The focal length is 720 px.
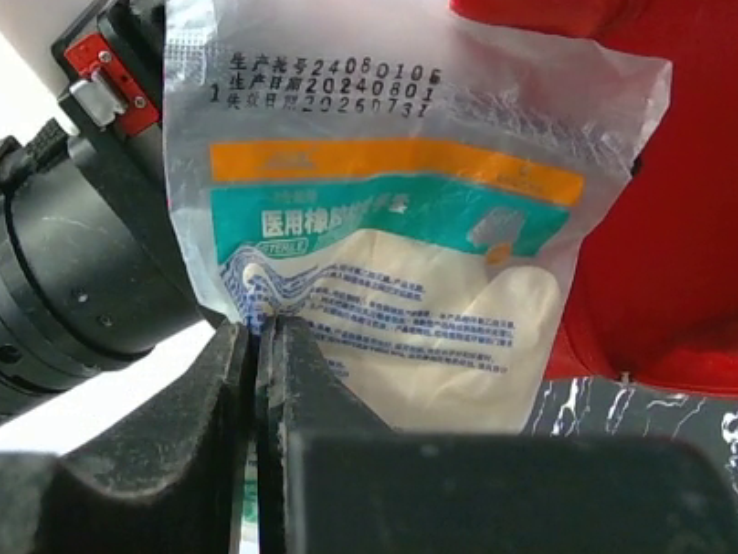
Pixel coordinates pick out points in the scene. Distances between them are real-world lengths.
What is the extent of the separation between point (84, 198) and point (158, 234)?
0.082 ft

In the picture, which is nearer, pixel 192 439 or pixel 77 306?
pixel 192 439

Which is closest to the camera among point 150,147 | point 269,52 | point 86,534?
point 86,534

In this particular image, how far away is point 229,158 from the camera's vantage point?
0.121 metres

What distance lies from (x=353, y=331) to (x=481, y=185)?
3.7 centimetres

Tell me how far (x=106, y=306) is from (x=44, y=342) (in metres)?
0.019

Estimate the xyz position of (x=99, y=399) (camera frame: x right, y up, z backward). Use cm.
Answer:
(-24.5, -11.1, -63.7)

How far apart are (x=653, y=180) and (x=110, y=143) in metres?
0.128

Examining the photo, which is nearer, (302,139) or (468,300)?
(302,139)

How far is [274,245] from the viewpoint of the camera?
0.128 metres

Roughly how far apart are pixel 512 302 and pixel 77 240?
0.097 meters

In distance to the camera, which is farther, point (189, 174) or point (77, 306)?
point (77, 306)

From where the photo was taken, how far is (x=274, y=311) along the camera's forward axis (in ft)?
0.434

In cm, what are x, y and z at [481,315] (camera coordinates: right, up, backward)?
(2.3, -0.8, -15.1)

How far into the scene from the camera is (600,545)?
33 mm

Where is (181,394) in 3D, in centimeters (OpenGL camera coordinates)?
(-2.5, -1.6, -9.6)

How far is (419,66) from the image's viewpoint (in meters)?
0.122

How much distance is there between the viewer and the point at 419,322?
0.474ft

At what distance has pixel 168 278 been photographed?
0.513ft

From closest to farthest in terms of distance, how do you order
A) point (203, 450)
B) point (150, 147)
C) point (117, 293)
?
point (203, 450) < point (150, 147) < point (117, 293)

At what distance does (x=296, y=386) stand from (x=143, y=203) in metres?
0.061

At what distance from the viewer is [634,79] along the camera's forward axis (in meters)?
0.143

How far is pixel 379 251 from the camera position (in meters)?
0.137
